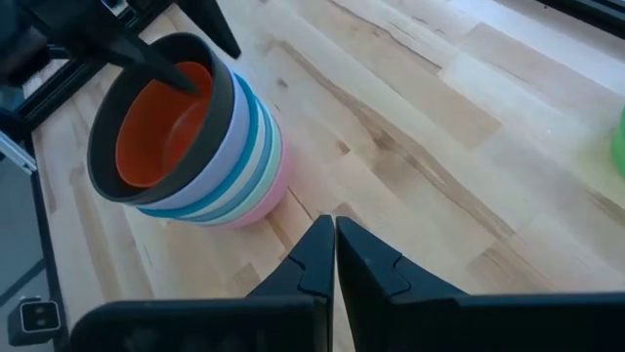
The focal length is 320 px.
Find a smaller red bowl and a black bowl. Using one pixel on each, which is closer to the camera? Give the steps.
Smaller red bowl: pixel (161, 125), depth ≈ 32.2 cm
Black bowl: pixel (181, 47), depth ≈ 27.9 cm
Depths: 27.9 < 32.2
Closer: black bowl
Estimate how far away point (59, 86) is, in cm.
65.3
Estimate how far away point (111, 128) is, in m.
0.29
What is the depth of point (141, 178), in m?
0.28
